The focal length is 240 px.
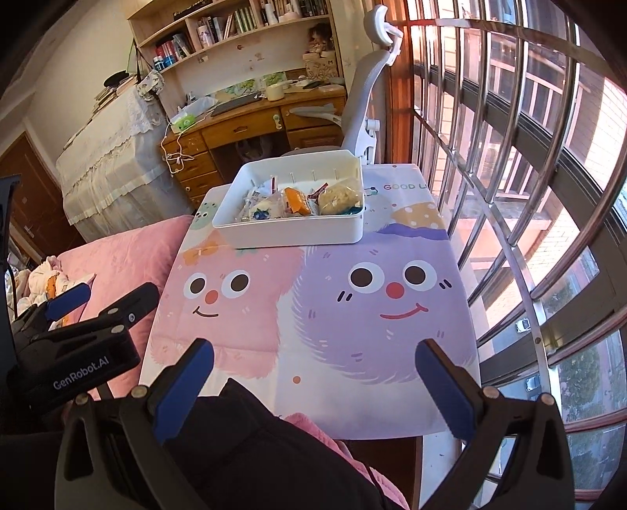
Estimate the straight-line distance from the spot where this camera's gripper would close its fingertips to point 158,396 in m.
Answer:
0.087

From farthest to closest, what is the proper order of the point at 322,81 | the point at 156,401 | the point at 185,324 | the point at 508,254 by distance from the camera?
the point at 322,81 > the point at 185,324 > the point at 508,254 > the point at 156,401

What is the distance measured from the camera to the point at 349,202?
0.443 m

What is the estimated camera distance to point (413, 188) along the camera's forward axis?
0.548m

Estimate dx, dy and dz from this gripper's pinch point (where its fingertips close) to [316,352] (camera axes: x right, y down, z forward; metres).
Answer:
(0.002, 0.097, 0.244)

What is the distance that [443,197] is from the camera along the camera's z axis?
67.9 centimetres

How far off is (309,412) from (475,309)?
0.702 metres

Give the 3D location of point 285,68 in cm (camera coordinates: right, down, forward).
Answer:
(-19.9, -136.9, 119.9)

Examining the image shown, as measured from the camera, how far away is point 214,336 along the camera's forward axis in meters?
0.423

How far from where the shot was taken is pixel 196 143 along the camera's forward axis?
117.1 cm

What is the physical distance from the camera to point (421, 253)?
439 millimetres

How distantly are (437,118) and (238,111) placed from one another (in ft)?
3.348

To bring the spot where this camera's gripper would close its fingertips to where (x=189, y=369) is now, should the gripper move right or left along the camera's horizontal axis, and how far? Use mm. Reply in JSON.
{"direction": "left", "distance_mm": 55}

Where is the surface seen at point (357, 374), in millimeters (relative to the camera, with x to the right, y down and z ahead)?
(67, 160, 341)

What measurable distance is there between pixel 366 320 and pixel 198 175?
1487 mm

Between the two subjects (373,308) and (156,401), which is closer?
(156,401)

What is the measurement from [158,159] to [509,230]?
184.6cm

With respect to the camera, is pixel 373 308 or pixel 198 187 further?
pixel 198 187

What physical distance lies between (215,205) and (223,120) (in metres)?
0.781

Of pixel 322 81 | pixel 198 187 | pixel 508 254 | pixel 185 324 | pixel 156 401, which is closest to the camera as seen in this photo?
pixel 156 401

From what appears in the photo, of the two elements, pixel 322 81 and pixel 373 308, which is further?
pixel 322 81

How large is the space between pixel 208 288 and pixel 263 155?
1.417 meters

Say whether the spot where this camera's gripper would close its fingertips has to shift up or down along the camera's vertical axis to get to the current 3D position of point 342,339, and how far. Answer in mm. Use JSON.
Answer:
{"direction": "down", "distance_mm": 76}

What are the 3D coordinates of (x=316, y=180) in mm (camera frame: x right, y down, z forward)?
(7, -244, 622)

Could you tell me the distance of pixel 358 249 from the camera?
0.472 m

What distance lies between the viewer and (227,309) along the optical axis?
17.75 inches

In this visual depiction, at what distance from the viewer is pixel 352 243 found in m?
0.482
